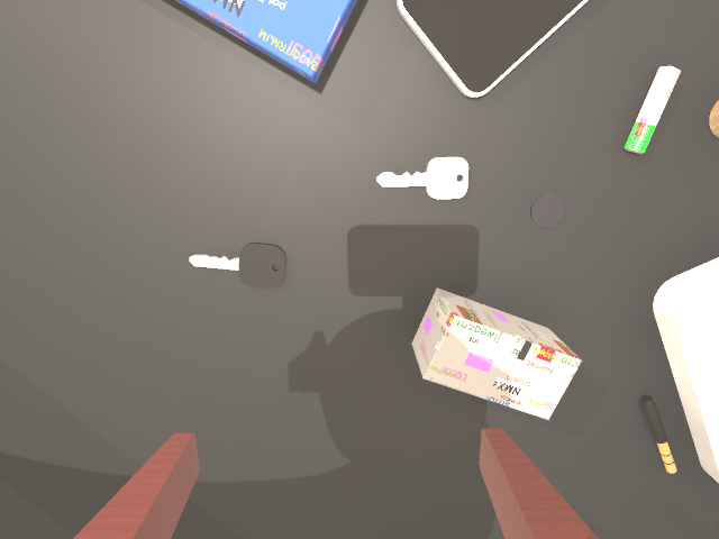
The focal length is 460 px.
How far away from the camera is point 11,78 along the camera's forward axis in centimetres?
24.1

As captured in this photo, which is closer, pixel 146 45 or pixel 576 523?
pixel 576 523

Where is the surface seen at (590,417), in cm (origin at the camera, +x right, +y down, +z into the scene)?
(15.6, 10.0, 31.2)

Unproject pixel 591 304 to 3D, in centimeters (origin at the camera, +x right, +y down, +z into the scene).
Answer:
(14.5, 2.2, 28.9)

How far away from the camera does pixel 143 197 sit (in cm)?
26.0

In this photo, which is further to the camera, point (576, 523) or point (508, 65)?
point (508, 65)

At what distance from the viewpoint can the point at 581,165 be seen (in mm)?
264

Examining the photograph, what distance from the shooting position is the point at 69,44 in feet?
0.779

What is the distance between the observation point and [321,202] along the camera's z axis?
0.869 feet

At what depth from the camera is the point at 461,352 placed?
0.803ft

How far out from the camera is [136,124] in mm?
249

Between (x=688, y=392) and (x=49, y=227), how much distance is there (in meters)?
0.401

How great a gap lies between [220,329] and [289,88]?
14.7cm

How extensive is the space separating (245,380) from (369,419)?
0.085m

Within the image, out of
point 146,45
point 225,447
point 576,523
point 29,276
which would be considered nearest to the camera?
point 576,523

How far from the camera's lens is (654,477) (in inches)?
12.92

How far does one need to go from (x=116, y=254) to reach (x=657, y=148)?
31.7 cm
